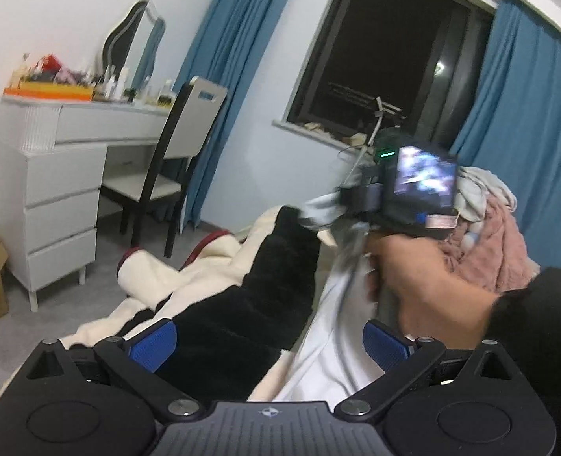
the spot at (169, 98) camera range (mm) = 1419
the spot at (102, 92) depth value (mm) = 1009
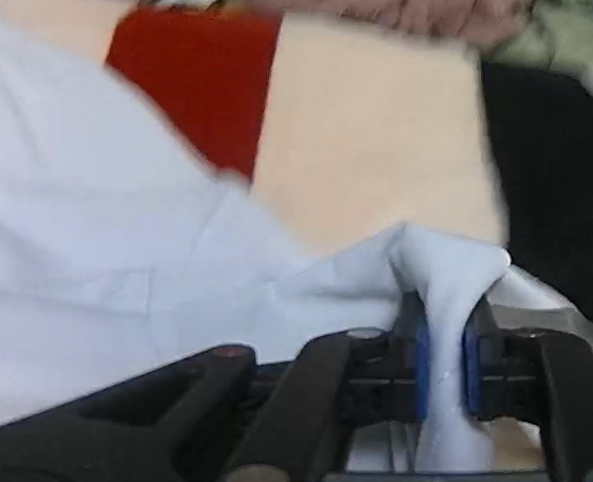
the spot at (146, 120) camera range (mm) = 253
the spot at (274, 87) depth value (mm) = 305
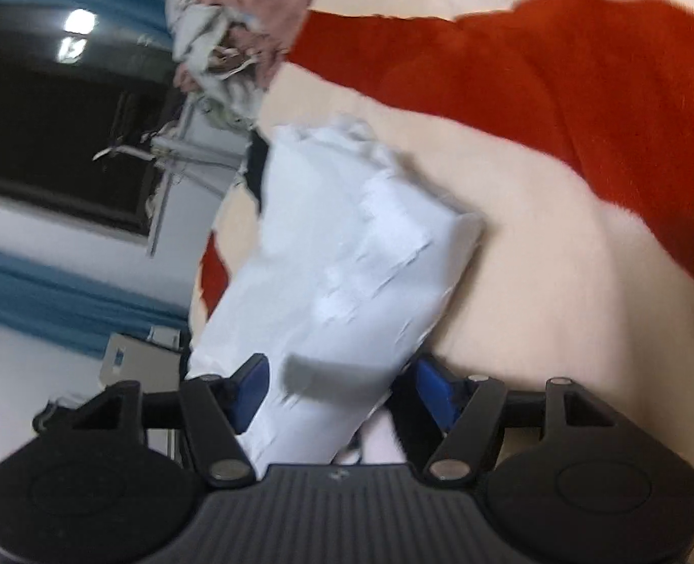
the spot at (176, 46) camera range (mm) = 1008
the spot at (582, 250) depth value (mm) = 107
